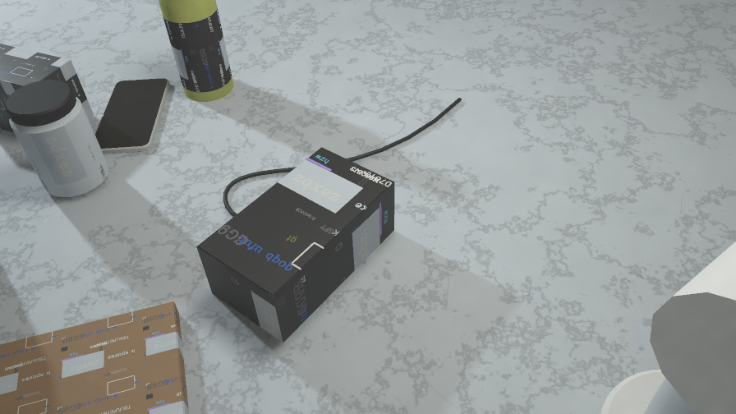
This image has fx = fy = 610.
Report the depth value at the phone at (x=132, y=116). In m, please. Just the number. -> 0.77
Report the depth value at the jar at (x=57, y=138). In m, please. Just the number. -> 0.62
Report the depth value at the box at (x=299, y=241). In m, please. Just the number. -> 0.53
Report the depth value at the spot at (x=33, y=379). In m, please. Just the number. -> 0.50
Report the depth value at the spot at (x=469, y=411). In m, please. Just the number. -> 0.49
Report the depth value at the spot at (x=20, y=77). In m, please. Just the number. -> 0.71
